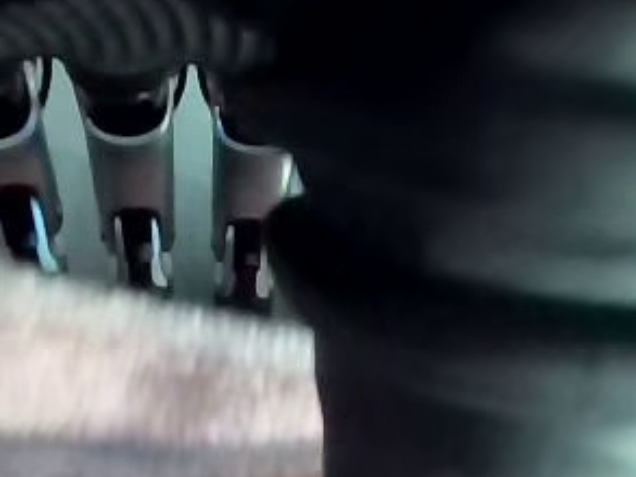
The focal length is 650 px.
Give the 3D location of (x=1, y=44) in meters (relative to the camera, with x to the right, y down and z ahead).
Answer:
(-0.037, -0.023, 0.078)

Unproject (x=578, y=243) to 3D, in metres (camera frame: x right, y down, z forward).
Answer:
(0.022, 0.001, 0.061)

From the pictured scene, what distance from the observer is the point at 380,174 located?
0.06m

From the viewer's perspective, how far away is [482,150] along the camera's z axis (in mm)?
59

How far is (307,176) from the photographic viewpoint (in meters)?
0.07

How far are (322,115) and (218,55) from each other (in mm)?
14

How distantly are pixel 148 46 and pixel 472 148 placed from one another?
0.04 metres

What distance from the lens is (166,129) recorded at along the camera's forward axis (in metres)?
0.13

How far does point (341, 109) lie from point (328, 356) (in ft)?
0.09

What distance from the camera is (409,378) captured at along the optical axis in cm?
6.4

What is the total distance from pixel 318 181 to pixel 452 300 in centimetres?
1.9

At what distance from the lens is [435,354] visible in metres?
0.06

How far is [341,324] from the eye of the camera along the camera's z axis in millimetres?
69

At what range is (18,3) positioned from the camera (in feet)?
0.23

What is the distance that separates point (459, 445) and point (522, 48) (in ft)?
0.12

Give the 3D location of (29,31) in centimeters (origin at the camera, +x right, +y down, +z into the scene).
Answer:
(-3.3, -2.3, 7.5)

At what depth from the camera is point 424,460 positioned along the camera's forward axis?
0.07 metres
